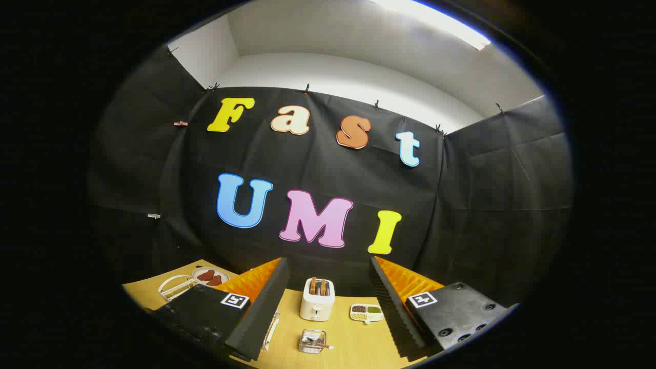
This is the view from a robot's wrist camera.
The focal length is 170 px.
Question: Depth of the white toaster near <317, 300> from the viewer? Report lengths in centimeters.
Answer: 46.8

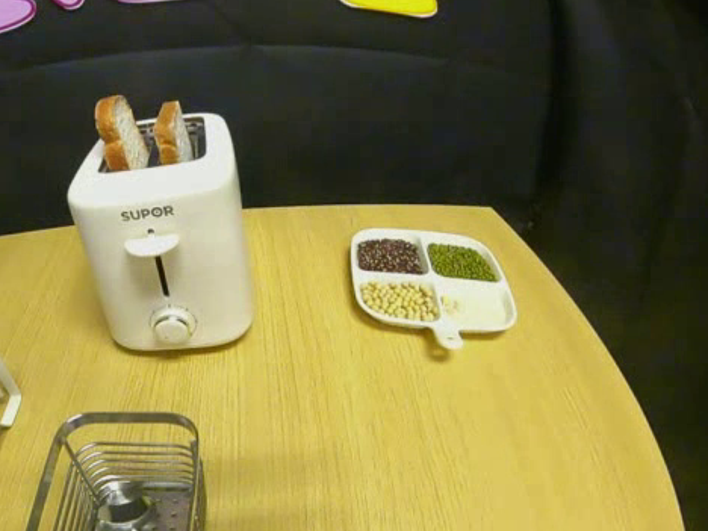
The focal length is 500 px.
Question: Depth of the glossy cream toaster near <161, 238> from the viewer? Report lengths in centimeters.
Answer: 30.0

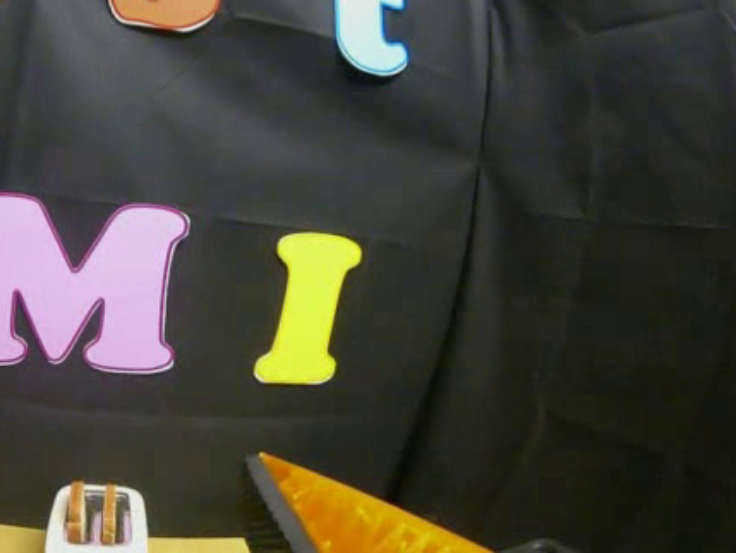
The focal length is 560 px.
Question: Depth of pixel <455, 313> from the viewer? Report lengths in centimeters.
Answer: 112.4

